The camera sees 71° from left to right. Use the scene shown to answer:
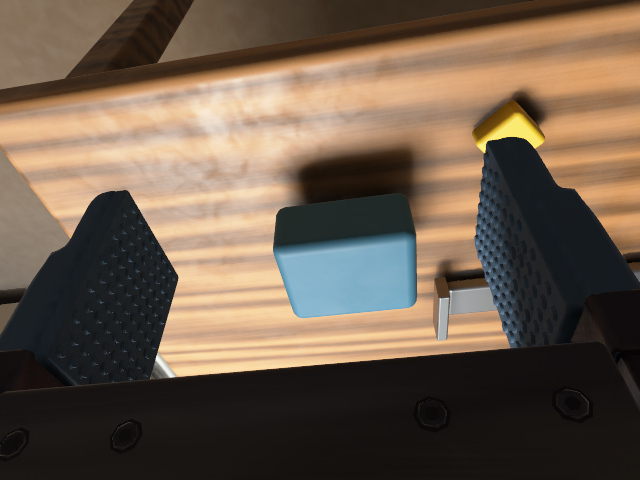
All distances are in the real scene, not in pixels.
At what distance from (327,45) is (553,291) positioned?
379 millimetres

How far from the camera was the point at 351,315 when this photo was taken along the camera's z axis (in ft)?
2.23

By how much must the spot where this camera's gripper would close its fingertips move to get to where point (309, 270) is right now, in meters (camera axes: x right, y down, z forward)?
(-0.008, 0.037, 0.316)

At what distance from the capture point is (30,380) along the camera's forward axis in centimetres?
8.5

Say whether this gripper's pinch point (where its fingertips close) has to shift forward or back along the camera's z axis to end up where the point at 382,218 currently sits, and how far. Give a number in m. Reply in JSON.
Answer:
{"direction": "forward", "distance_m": 0.303}

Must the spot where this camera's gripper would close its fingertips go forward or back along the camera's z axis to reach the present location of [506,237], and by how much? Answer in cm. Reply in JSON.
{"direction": "back", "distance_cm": 2.8}

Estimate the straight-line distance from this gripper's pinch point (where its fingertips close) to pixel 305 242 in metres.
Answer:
0.30

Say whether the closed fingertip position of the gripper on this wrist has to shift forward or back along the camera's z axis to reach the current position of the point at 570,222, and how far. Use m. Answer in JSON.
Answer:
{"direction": "back", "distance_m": 0.043}

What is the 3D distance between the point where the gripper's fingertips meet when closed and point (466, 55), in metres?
0.34

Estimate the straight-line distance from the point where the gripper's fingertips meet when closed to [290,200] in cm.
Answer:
39.2

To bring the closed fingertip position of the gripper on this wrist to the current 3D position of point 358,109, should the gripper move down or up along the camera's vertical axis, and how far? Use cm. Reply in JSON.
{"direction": "up", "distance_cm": 12.1}

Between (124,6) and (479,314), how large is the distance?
3.552 ft

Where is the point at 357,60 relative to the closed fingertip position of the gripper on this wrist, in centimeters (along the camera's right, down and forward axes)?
(3.6, -15.5, 27.4)

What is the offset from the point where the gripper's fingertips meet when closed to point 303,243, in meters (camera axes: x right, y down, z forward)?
(-0.013, 0.010, 0.299)

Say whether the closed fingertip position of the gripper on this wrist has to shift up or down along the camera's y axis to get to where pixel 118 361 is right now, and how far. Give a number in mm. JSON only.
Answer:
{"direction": "down", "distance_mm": 36}

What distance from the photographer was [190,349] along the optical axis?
744 mm

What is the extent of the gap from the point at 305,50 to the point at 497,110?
19.3 centimetres

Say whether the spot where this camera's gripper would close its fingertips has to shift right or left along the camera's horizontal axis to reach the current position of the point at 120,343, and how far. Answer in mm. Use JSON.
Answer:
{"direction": "left", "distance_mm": 47}

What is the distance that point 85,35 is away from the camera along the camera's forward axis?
3.789ft

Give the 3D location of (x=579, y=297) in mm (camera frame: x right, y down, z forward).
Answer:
(44, 10, 77)
